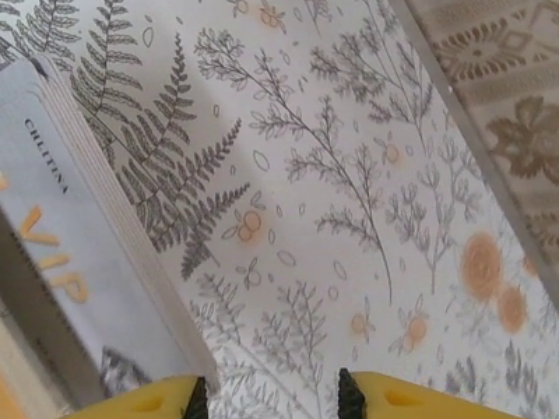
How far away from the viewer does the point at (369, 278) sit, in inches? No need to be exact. 11
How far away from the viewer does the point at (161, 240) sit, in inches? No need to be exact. 8
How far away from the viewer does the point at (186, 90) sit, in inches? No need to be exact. 9
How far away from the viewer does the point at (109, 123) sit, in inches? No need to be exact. 8
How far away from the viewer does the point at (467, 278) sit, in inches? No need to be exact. 13
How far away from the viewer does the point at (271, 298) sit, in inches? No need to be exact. 9
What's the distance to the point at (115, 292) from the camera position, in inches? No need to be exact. 5
